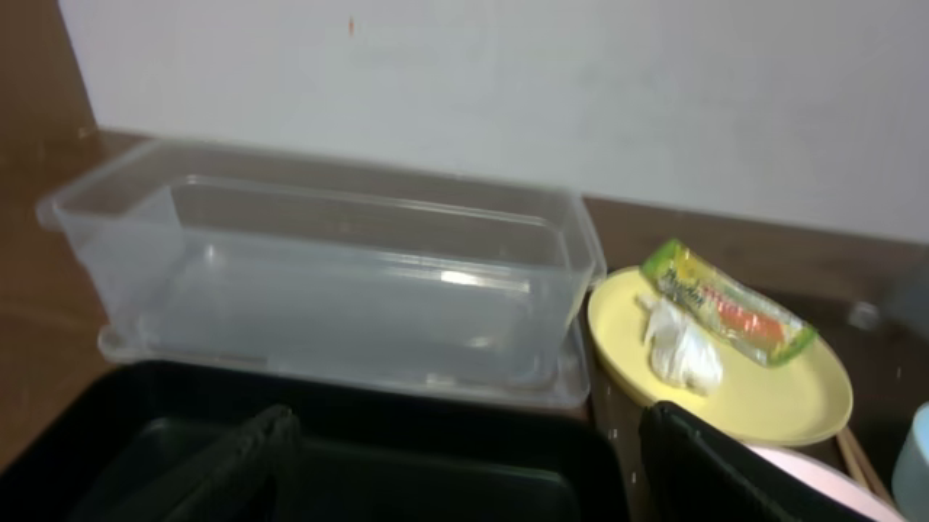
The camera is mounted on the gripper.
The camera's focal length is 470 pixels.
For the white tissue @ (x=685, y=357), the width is forty-two millimetres.
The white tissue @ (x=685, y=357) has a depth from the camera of three hundred twenty millimetres.
